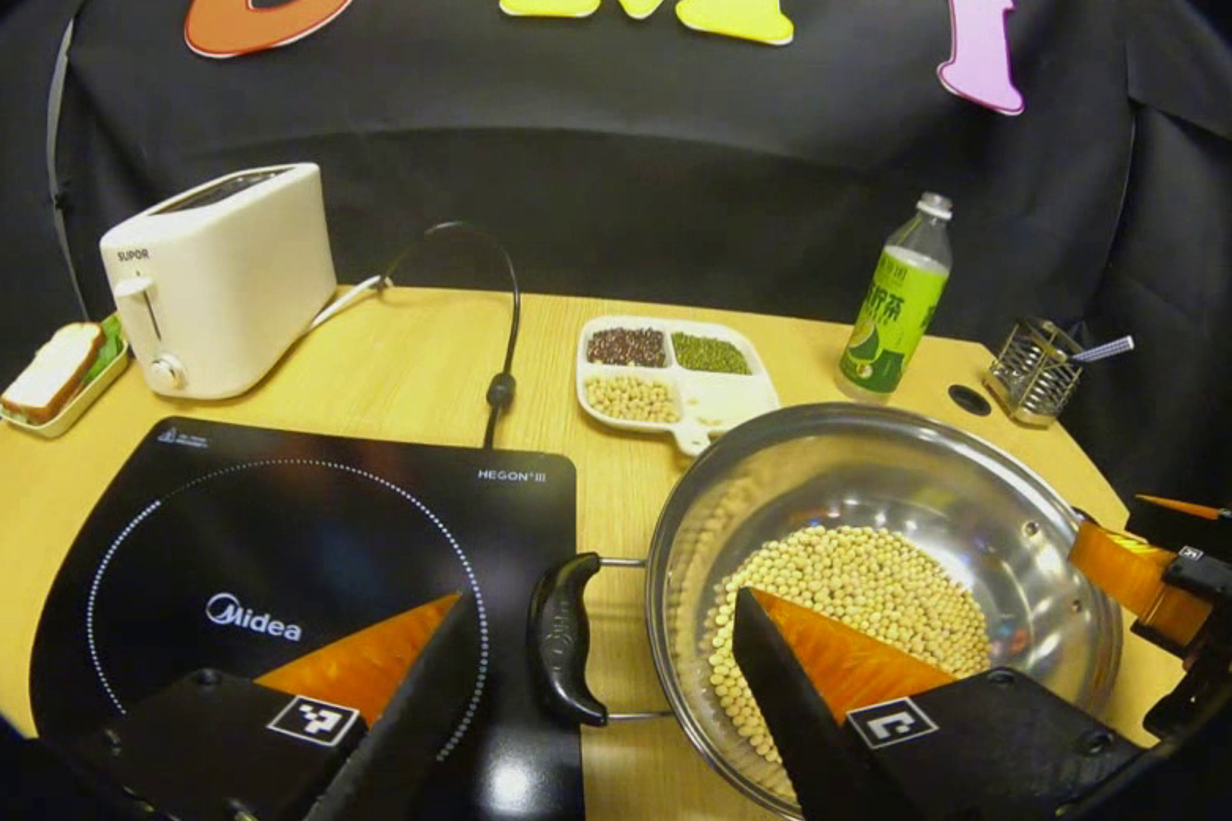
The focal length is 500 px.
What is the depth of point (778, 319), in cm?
50.3
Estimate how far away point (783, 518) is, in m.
0.239
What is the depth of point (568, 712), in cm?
12.7
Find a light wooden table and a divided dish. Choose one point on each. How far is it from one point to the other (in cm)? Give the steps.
Light wooden table: pixel (406, 367), depth ≈ 36.7 cm
Divided dish: pixel (664, 371), depth ≈ 36.8 cm
Difference across the image ≈ 19.9 cm
Depth difference = 36.8 - 36.7 = 0.1 cm
Total distance = √(difference across the image² + depth difference²) = √(19.9² + 0.1²) = 19.9 cm
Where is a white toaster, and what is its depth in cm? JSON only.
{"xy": [226, 273], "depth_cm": 25.7}
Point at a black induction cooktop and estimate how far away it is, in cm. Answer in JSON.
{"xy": [313, 570], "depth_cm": 16.4}
